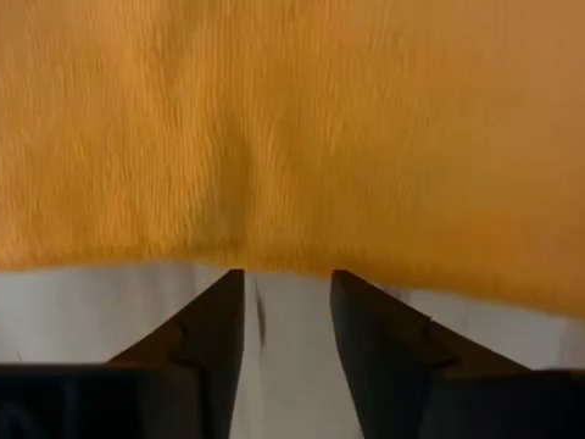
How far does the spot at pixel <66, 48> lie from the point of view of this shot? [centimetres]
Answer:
10 cm
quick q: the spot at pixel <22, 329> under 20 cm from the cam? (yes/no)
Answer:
Yes
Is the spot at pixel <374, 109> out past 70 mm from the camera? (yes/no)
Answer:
Yes
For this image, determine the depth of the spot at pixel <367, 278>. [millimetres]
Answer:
119 mm
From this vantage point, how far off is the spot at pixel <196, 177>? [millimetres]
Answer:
112 mm
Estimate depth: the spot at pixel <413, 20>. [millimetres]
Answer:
91 mm
